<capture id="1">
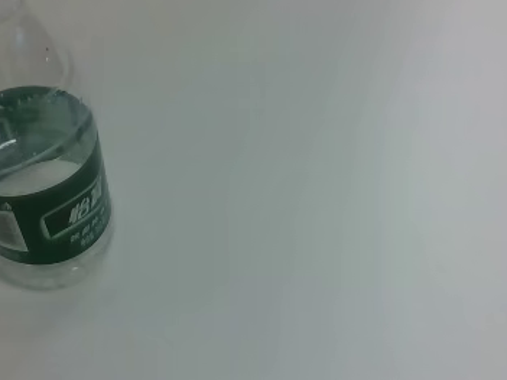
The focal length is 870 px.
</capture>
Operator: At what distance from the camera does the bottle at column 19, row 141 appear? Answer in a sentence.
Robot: The distance from the camera to the bottle at column 19, row 141 comes out to 320 mm.
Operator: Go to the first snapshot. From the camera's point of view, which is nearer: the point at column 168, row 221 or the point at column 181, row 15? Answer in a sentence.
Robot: Weighing the point at column 168, row 221 against the point at column 181, row 15 for camera distance, the nearer is the point at column 168, row 221.
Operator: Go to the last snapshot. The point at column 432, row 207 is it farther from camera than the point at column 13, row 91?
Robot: Yes.
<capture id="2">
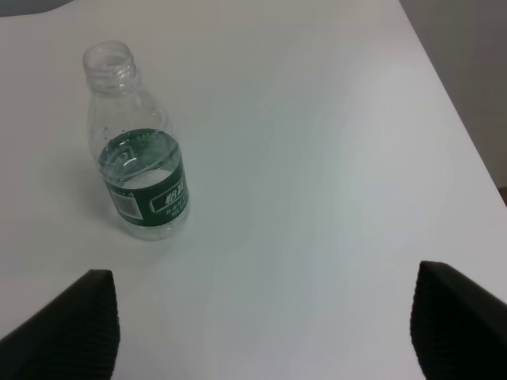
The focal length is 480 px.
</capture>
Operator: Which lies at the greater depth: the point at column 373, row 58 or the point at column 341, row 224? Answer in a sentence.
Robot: For the point at column 373, row 58 versus the point at column 341, row 224, the deeper object is the point at column 373, row 58.
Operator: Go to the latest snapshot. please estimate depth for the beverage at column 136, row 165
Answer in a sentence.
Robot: The estimated depth of the beverage at column 136, row 165 from the camera is 324 mm.
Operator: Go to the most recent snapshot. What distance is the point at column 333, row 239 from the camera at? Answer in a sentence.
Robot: From where the picture was taken, the point at column 333, row 239 is about 387 mm away.
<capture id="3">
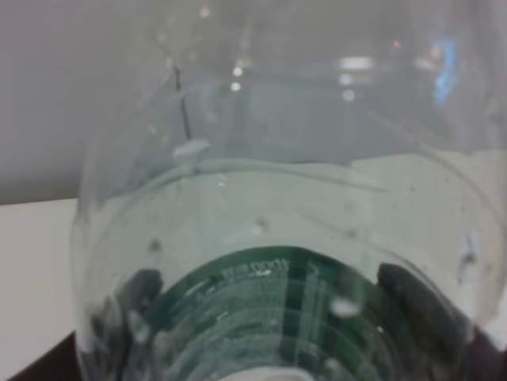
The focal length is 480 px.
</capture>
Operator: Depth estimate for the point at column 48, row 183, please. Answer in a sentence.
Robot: The point at column 48, row 183 has a depth from the camera of 473 mm.
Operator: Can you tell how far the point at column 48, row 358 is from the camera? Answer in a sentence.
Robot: The z-distance from the camera to the point at column 48, row 358 is 79 mm.
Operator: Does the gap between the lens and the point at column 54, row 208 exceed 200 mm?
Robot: Yes.
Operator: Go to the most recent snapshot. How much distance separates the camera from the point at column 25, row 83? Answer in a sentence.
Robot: Seen from the camera, the point at column 25, row 83 lies at a depth of 390 mm.
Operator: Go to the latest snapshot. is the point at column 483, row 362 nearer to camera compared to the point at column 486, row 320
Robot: Yes.
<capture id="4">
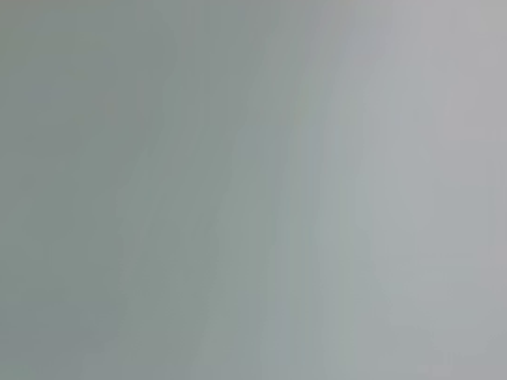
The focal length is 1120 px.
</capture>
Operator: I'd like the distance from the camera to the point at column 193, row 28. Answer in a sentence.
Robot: In camera coordinates, the point at column 193, row 28 has a depth of 481 mm.
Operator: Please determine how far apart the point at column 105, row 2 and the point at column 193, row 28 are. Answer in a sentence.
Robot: Between the point at column 105, row 2 and the point at column 193, row 28, the distance is 41 mm.
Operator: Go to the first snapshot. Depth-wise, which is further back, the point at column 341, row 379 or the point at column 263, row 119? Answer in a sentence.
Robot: For the point at column 341, row 379 versus the point at column 263, row 119, the deeper object is the point at column 263, row 119.
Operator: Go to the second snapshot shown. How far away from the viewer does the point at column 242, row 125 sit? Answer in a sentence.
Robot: The depth at the point at column 242, row 125 is 468 mm.
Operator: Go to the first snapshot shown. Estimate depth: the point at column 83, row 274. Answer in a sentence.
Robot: The depth at the point at column 83, row 274 is 386 mm.
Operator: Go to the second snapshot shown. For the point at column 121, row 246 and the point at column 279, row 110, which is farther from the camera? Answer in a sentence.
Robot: Given the point at column 121, row 246 and the point at column 279, row 110, the farther one from the lens is the point at column 279, row 110.
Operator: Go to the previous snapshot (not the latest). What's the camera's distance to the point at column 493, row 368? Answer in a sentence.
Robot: From the lens, the point at column 493, row 368 is about 75 mm away.
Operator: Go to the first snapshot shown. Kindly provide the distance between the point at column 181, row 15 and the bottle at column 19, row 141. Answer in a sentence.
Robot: A straight line from the point at column 181, row 15 to the bottle at column 19, row 141 would be 203 mm long.
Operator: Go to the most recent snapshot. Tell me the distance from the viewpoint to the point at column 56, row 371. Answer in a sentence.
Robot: The range from the camera to the point at column 56, row 371 is 372 mm.
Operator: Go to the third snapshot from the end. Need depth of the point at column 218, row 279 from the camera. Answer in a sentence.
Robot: The distance from the camera to the point at column 218, row 279 comes out to 367 mm.
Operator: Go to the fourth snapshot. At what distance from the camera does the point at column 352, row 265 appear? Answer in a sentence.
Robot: Looking through the camera, the point at column 352, row 265 is about 410 mm away.
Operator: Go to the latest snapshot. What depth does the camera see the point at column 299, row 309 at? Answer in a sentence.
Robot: The point at column 299, row 309 sits 396 mm from the camera.
